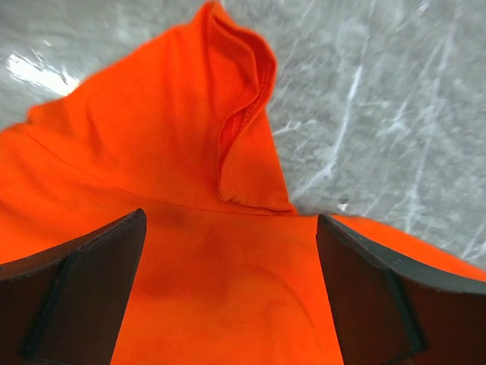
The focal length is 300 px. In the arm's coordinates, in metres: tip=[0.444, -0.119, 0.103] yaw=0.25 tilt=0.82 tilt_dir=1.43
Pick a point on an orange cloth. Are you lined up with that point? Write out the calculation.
Orange cloth: at (164, 134)
Spot straight below the gripper: (193, 192)
Gap right in the picture ~ -0.020 m
Gap up in the picture ~ 0.043 m
Picture right, in the arm's axes = (cos(yaw), sin(yaw)) = (cos(0.25), sin(0.25)) = (0.969, 0.247)
Picture up, in the arm's axes = (-sin(yaw), cos(yaw)) = (-0.247, 0.969)
Move = gap right * picture right + gap up * picture up = -0.020 * (0.969, 0.247) + 0.043 * (-0.247, 0.969) = (-0.030, 0.037) m
New position = tip + move = (0.444, -0.119) + (-0.030, 0.037) = (0.414, -0.082) m
Distance to move = sqrt((-0.030)**2 + 0.037**2) = 0.048 m
Lined up (within 0.02 m)? 0.048 >= 0.02, so no
